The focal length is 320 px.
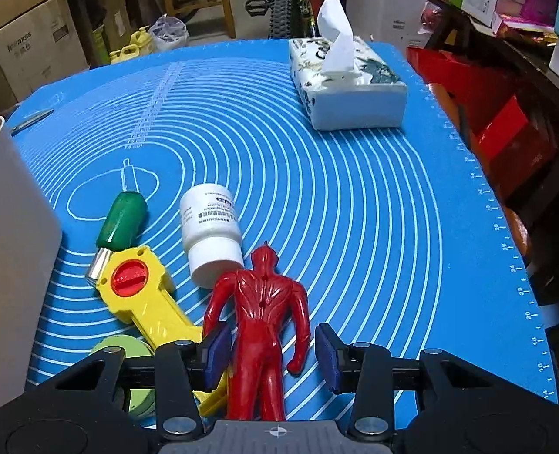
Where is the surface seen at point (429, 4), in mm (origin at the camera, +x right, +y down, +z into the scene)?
(561, -862, 926)

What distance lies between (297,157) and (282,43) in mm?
296

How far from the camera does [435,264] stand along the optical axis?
21.0 centimetres

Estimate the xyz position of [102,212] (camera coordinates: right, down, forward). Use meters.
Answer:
(-0.156, -0.016, 0.257)

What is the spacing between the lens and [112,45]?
123.3cm

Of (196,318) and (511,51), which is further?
(511,51)

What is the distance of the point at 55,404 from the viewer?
5.1 cm

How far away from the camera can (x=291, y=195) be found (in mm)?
254

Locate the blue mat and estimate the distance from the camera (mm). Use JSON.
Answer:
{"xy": [367, 221], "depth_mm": 235}

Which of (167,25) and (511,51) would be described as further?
(167,25)

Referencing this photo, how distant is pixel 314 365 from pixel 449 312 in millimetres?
96

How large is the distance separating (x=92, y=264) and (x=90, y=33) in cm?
127.4

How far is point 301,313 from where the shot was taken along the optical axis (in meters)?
0.178

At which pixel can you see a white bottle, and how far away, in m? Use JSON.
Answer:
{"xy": [210, 234], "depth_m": 0.191}

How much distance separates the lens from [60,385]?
62 mm

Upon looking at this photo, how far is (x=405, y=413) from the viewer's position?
0.489ft

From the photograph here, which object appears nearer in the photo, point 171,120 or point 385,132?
point 385,132

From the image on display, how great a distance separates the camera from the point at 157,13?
155.1 centimetres

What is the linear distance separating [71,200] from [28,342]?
0.500 feet

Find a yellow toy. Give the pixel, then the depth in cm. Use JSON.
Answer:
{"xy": [145, 295], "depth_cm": 17.8}

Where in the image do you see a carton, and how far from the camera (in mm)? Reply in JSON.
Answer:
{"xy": [36, 51], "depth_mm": 711}
